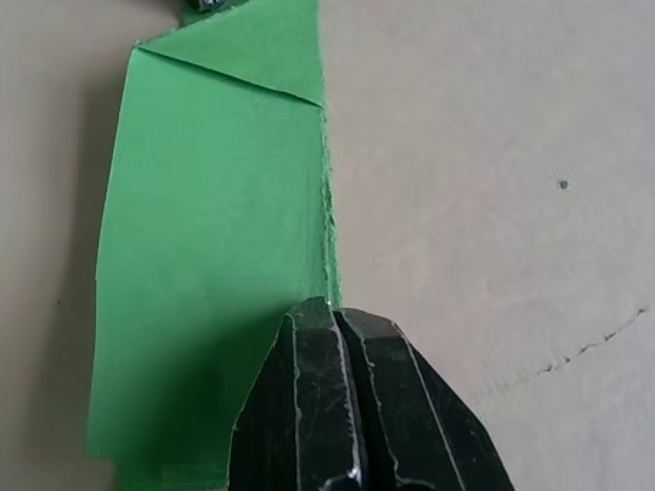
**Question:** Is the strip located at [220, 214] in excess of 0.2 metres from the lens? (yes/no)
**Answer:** no

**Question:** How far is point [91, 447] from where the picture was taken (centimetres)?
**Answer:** 9.0

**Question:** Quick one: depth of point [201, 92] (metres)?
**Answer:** 0.119

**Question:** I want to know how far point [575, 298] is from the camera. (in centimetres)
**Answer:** 12.2

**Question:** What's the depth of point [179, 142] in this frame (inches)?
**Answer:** 4.5

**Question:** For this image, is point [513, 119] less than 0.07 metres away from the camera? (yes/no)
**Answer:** no

